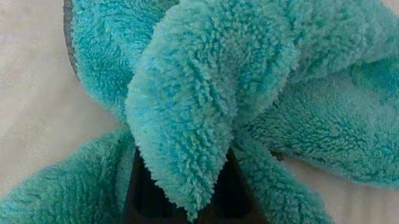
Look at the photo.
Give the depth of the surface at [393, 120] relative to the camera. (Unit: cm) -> around 13.0 cm
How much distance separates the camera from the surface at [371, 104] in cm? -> around 12.9 cm
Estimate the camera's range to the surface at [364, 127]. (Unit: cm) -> around 12.5 cm
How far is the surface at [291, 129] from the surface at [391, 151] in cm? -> around 3.8 cm
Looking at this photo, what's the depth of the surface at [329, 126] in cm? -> around 12.1 cm
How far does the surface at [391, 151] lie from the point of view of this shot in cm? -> around 12.7 cm
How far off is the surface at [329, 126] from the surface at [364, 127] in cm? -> around 1.4 cm
